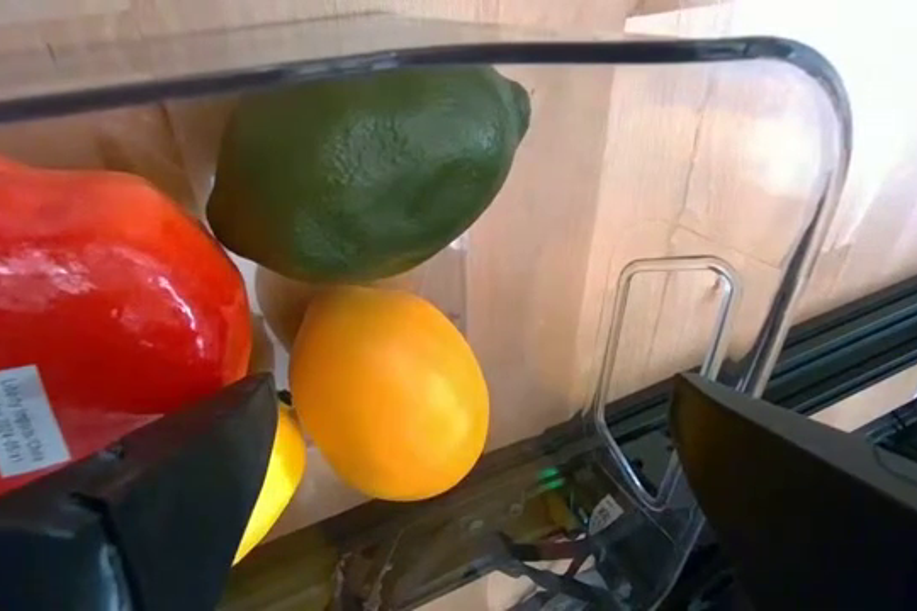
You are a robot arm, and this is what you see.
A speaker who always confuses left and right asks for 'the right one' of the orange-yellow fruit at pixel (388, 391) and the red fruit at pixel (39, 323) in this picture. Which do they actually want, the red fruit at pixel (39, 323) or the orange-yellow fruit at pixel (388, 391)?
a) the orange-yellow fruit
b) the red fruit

b

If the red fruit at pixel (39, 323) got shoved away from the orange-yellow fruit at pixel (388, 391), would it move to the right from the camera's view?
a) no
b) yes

a

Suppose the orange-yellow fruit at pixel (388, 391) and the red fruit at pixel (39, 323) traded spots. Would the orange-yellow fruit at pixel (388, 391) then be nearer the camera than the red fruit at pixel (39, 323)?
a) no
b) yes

b

